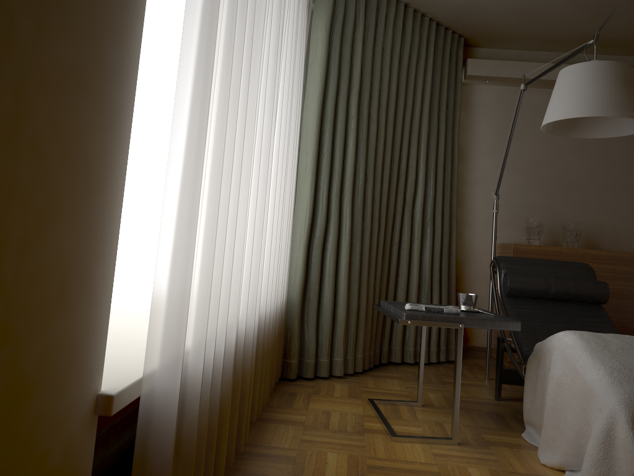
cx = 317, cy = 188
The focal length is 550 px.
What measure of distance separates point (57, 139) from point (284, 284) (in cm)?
222

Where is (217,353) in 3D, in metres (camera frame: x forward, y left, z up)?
(1.47, 0.27, -0.44)

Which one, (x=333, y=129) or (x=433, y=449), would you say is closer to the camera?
(x=433, y=449)

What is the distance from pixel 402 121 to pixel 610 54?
1975mm

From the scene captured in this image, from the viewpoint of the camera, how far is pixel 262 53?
1.86 metres

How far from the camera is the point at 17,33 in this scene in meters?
0.68

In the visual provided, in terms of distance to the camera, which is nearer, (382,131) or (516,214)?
(382,131)

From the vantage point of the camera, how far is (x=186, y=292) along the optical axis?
1.11 meters

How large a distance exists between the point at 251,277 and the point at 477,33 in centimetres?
306

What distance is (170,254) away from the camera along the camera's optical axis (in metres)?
1.08

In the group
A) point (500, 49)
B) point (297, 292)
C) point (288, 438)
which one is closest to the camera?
point (288, 438)

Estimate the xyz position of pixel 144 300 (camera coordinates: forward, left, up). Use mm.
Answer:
(2360, 744, -481)

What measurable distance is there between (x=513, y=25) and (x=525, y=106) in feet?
2.33

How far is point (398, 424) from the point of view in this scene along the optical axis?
2466mm

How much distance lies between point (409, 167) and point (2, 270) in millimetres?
3343

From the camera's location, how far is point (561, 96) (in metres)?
2.47

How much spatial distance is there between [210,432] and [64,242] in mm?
833

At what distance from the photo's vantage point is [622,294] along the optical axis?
378cm

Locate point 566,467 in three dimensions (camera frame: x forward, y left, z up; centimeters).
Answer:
(204, -93, -103)

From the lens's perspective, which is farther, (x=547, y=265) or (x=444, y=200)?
(x=444, y=200)

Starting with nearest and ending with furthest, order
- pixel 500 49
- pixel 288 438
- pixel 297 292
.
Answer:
pixel 288 438, pixel 297 292, pixel 500 49

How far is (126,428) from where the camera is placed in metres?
2.03

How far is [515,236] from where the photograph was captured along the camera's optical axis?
4.29 metres
